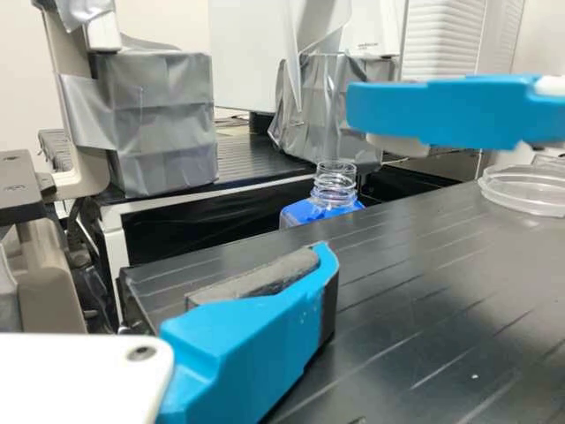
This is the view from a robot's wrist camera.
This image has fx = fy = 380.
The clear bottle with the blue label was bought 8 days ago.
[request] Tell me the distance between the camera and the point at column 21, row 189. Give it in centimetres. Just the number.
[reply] 26.7
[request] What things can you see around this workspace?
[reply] There are blue gripper fingers, a clear open-necked bottle with a blue label, a clear round dish, a dark tabletop and boxy equipment wrapped in grey material.
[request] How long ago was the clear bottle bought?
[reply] It was bought 8 days ago.
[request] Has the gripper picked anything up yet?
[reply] No, there is nothing visible between the gripper's blue fingers.
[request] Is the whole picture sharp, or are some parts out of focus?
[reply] The scene is brightly lit and fairly clear overall, but the blue gripper part at the upper right looks blurry.
